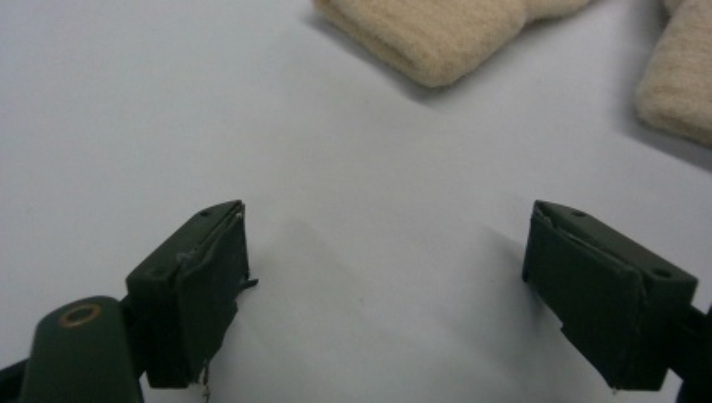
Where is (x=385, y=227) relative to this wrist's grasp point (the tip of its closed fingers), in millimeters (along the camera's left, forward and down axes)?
(-1, 2, 2)

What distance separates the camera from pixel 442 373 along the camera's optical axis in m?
0.095

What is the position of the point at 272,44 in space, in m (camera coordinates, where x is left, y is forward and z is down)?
(0.035, 0.154, -0.066)

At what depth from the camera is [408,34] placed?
13.1 cm

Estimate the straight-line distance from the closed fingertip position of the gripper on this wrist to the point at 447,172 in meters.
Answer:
0.030

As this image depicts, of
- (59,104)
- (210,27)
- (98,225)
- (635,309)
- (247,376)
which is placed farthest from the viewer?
(210,27)

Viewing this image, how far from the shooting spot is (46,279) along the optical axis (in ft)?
0.348

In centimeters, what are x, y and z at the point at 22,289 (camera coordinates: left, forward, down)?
(9.6, 10.5, 2.6)

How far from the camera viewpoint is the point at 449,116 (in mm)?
136

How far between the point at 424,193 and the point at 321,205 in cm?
3.4

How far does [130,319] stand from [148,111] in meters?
0.099

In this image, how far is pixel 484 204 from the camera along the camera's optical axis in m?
0.119

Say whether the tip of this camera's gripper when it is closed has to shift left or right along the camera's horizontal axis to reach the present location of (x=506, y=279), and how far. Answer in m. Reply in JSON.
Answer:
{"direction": "right", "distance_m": 0.036}

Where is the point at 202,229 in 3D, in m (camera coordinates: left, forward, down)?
(0.032, 0.075, 0.006)

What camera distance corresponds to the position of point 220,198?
119mm

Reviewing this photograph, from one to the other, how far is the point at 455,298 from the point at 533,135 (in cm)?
6.9

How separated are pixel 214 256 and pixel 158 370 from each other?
0.071ft

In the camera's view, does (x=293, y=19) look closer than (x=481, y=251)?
No

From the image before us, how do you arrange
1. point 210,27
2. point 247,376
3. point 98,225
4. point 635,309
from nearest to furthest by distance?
1. point 635,309
2. point 247,376
3. point 98,225
4. point 210,27

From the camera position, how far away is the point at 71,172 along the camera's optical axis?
12.3 cm

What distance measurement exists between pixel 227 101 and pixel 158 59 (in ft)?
0.130

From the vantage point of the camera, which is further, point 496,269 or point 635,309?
point 496,269

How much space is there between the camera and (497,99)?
0.459 ft

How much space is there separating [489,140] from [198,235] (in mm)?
102

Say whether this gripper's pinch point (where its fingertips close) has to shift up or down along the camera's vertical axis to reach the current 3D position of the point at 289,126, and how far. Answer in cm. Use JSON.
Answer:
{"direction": "up", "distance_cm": 3.4}

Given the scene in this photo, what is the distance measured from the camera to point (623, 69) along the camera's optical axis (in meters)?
0.149

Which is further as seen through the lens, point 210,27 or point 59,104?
point 210,27
